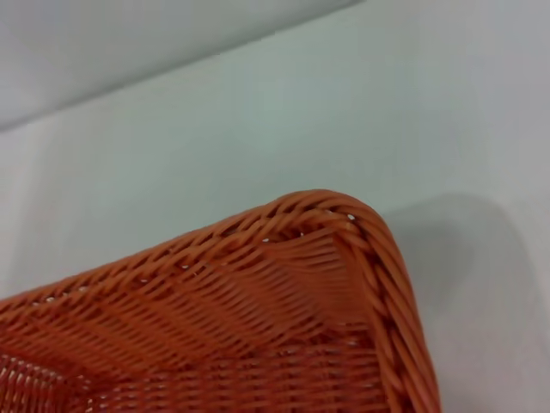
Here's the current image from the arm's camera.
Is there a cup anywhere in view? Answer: No, there isn't.
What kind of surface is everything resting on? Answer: It's resting on a plain, smooth, pale surface.
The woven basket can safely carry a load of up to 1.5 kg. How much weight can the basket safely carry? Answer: Up to 1.5 kg
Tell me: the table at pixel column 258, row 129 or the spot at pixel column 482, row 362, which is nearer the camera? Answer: The spot at pixel column 482, row 362
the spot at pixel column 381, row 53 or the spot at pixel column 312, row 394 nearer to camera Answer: The spot at pixel column 312, row 394
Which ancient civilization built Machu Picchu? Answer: The Inca
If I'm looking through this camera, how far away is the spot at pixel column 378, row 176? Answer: 36.7 centimeters
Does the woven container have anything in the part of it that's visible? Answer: No, the part of it that can be seen looks empty.
